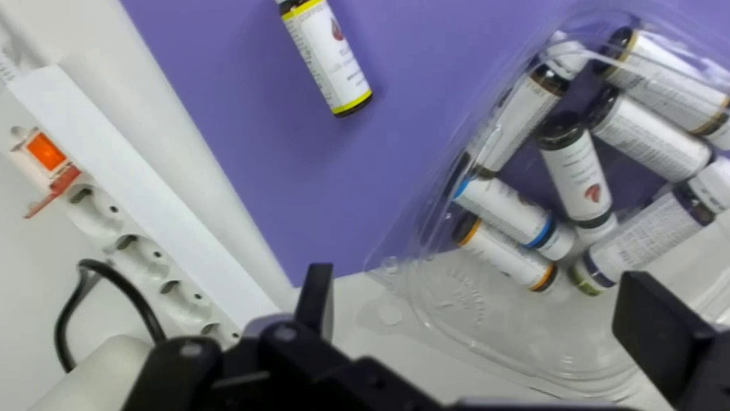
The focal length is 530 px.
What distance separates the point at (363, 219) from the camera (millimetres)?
345
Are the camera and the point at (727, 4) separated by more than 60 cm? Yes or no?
no
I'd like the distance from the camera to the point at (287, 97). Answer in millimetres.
314
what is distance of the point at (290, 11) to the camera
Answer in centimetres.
26.3
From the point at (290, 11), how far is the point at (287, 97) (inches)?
2.4
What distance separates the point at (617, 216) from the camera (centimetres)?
28.5
